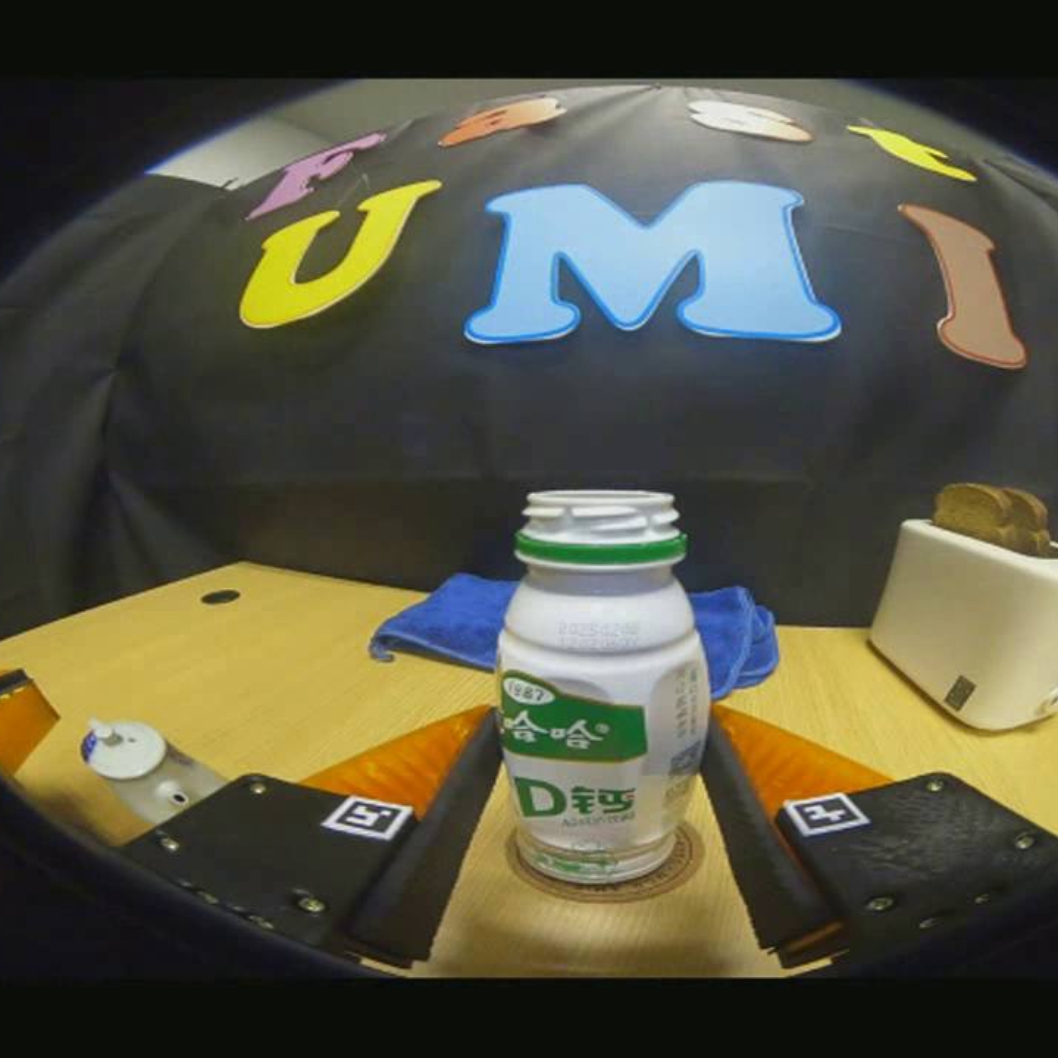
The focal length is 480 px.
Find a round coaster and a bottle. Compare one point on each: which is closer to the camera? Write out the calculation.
Round coaster: pixel (645, 886), depth ≈ 15.4 cm
Bottle: pixel (600, 670), depth ≈ 11.0 cm
Compare the depths: 11.0 < 15.4
Closer to the camera: bottle
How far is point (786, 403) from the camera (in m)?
0.402
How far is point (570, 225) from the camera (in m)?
0.372
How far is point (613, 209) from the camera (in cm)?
35.6
